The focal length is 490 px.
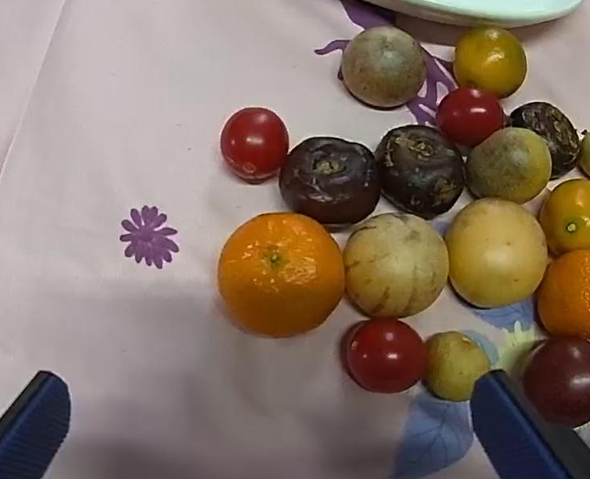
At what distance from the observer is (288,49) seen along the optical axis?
243 mm

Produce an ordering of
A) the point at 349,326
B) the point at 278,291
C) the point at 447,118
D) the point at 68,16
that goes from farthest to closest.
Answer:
the point at 68,16, the point at 447,118, the point at 349,326, the point at 278,291

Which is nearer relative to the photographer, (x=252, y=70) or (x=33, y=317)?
(x=33, y=317)

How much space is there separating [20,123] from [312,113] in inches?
5.74

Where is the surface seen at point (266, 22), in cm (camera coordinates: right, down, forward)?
(-1.4, -11.8, 24.8)

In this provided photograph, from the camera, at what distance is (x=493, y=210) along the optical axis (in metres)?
0.189

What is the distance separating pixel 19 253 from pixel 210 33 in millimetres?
147

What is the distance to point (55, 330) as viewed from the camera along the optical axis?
0.181 m

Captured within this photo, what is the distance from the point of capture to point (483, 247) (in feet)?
0.602

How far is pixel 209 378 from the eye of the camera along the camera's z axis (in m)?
0.182

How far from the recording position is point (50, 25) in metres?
0.234

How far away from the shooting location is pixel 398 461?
17.5 centimetres

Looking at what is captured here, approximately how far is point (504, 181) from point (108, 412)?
0.612 feet

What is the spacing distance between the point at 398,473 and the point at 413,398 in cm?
3.1

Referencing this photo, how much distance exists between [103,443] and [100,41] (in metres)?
0.199

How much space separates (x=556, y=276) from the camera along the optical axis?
18.2 centimetres

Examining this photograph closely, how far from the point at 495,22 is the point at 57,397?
0.253 metres

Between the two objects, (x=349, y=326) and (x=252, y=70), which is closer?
(x=349, y=326)

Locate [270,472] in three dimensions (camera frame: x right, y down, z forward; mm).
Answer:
(-8, 88, 170)

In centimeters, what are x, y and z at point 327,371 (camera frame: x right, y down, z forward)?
(1.3, 5.2, 18.7)

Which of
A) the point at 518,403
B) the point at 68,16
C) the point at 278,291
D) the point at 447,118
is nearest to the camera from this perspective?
the point at 518,403

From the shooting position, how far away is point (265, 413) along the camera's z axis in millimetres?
179

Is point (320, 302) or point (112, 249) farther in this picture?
point (112, 249)
